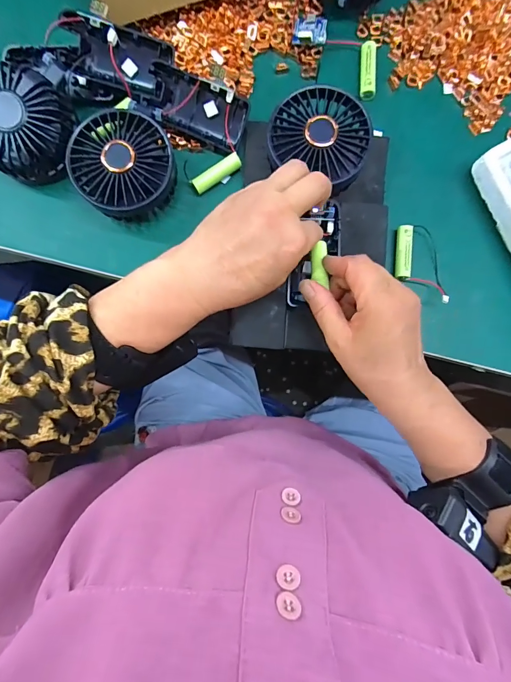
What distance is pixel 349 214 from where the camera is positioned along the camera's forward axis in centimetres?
31.2

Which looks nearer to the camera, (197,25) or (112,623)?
(112,623)

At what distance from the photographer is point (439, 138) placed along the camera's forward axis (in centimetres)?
34.8

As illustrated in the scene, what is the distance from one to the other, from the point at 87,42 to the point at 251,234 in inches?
9.77

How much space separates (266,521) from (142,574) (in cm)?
7.4

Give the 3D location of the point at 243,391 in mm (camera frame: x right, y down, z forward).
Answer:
(-18, 79, 542)

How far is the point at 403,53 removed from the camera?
34.5cm

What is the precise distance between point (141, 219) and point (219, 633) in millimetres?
314

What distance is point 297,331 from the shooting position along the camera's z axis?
318mm

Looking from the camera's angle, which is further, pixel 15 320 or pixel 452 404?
pixel 452 404

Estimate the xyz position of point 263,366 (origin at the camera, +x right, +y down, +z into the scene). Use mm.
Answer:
(25, 78, 1054)

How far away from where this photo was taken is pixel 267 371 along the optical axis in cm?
105.5

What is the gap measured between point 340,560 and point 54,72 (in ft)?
1.40

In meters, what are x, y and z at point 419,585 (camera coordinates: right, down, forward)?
(0.086, 0.129, 0.183)

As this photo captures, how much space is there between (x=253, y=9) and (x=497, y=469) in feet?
1.50

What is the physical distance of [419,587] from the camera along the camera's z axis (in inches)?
7.18

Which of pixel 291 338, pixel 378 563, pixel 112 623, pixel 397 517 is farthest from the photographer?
pixel 291 338

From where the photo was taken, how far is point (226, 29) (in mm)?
332

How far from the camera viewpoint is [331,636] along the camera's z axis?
162 millimetres

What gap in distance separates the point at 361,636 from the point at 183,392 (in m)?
0.38

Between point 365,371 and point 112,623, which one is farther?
point 365,371

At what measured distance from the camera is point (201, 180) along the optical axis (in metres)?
0.32

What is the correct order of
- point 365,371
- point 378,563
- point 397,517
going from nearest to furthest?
point 378,563 < point 397,517 < point 365,371
